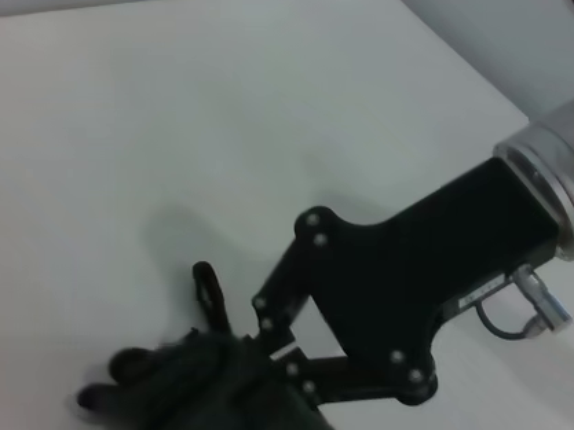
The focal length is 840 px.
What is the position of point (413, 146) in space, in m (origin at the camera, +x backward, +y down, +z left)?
(-0.683, -0.055, -0.102)

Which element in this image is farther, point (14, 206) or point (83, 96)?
point (83, 96)

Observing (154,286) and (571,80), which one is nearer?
(154,286)

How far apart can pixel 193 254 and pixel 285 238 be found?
0.075 meters

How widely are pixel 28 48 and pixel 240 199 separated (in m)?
0.150

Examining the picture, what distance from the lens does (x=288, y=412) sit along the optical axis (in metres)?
0.334

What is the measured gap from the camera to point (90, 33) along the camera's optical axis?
0.531 meters

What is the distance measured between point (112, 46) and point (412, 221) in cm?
29.4

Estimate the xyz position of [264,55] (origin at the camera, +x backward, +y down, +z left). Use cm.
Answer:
(-64.7, -12.2, 1.7)

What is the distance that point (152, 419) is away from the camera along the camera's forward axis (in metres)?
0.330

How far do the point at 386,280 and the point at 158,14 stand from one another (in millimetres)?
355

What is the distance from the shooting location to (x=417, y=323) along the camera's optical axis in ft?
0.997

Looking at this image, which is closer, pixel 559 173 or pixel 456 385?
pixel 559 173

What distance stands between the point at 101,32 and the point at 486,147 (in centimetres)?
37.7

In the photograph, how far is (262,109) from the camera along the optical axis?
1.932ft

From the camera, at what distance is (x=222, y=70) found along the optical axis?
594 mm

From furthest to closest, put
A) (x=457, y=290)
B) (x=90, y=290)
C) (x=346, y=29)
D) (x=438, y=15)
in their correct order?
(x=438, y=15), (x=346, y=29), (x=90, y=290), (x=457, y=290)

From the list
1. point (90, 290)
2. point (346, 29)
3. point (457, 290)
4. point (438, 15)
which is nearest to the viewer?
point (457, 290)

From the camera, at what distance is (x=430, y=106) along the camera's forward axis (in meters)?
0.757

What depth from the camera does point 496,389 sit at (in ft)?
1.698

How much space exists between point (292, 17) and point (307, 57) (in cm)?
5.5

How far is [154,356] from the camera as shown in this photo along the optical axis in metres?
0.349

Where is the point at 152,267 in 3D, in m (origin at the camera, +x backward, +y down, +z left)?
(-0.421, 0.027, 0.068)
